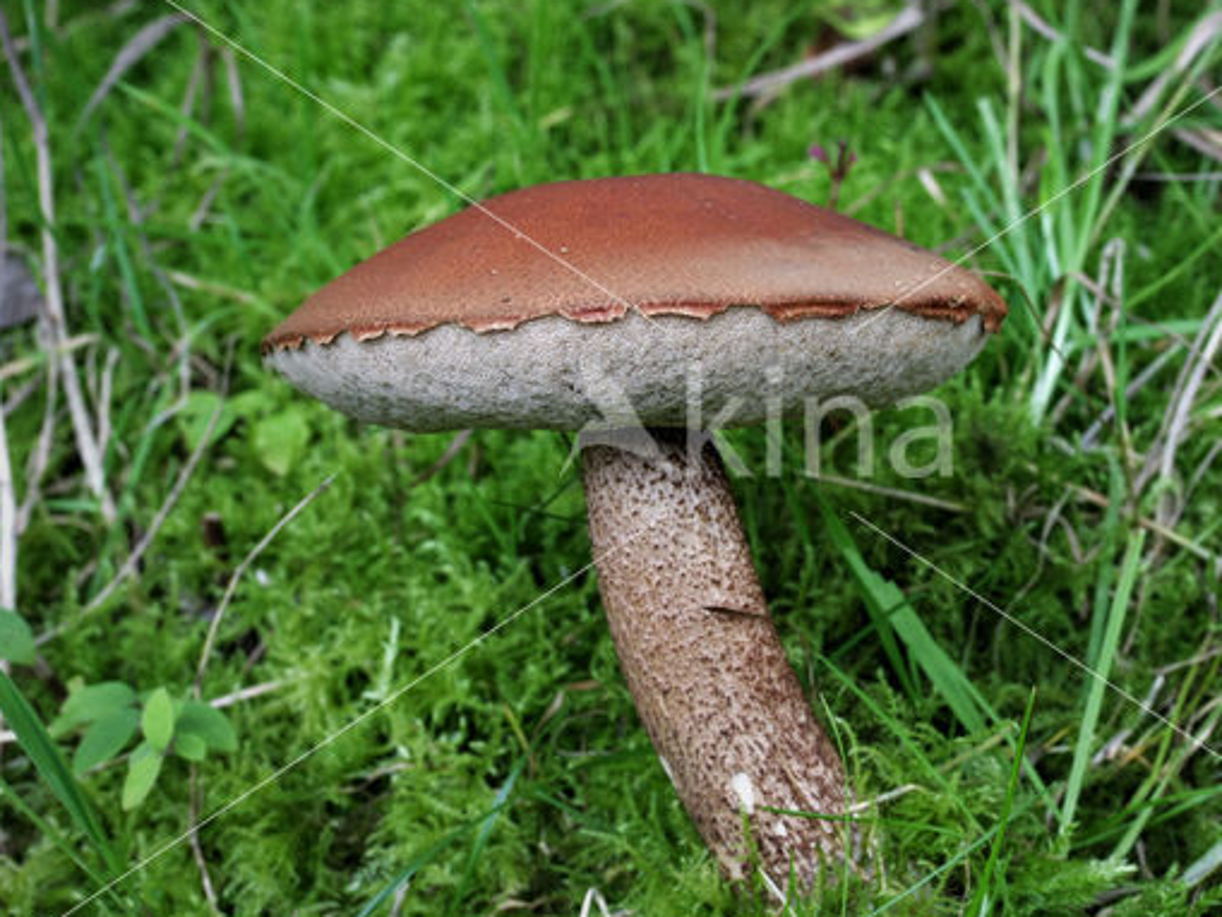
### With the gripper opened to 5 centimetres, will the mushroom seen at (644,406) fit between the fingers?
No

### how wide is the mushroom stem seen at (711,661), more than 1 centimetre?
Yes

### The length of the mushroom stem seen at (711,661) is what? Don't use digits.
Eight centimetres

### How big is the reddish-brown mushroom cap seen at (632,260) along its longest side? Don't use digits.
Eleven centimetres

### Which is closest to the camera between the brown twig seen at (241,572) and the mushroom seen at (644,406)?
The mushroom

